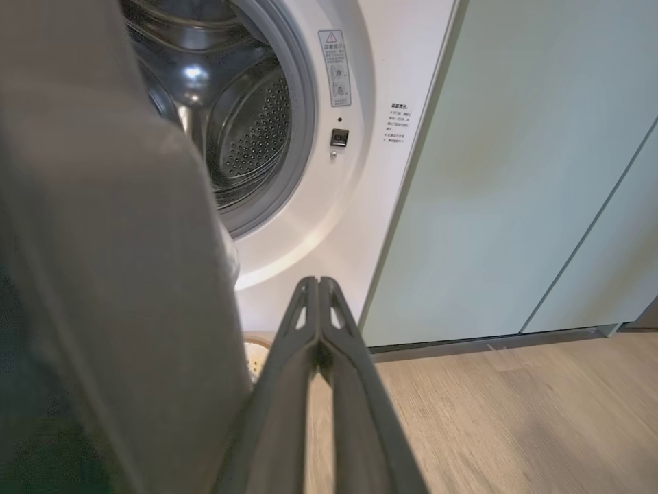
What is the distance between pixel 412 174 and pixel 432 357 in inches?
20.12

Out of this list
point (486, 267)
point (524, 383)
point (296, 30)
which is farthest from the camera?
point (524, 383)

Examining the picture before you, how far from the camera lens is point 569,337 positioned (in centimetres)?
94.8

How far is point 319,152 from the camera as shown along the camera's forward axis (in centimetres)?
42.2

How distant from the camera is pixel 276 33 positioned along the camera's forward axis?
33.2cm

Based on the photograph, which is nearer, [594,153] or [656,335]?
[594,153]

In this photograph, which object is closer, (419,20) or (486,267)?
(419,20)

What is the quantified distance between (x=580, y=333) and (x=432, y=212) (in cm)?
79.8

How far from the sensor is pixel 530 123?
45.4 centimetres

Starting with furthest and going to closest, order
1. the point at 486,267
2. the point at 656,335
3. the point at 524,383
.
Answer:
the point at 656,335, the point at 524,383, the point at 486,267

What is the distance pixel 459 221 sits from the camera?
1.731ft

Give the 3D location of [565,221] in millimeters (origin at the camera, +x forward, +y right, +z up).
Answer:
(596, 417, 44)

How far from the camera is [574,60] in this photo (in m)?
0.415

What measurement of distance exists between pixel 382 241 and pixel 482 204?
0.544 ft

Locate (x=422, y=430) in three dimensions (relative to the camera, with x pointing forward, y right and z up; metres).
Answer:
(0.636, 0.174, -0.346)

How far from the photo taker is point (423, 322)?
662mm

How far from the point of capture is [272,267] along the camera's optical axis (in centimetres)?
50.0

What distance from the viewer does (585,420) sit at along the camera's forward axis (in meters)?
0.716

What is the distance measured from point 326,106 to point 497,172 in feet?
0.893

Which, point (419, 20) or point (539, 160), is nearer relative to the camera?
point (419, 20)

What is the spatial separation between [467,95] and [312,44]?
19.7 centimetres

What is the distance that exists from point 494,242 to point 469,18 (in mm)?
353

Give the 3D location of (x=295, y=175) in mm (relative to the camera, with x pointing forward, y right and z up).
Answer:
(433, -44, 91)
